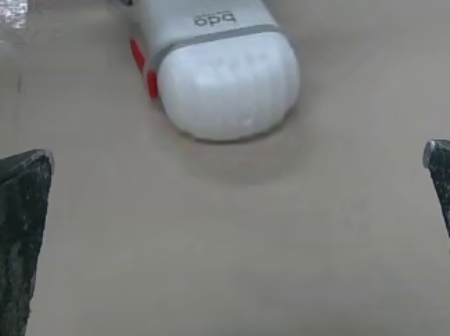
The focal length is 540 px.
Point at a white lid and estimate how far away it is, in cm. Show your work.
Pixel: (230, 89)
Edge pixels: (163, 101), (298, 76)
Apparent size = sqrt((298 - 163)^2 + (101 - 76)^2) = 137 px
Actual size: about 6.2 cm
Distance from the camera = focal length * actual size / apparent size = 540 * 6.2 / 137 = 24.4 cm
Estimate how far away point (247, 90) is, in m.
0.235
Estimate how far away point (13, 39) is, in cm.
31.9
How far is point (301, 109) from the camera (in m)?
0.271
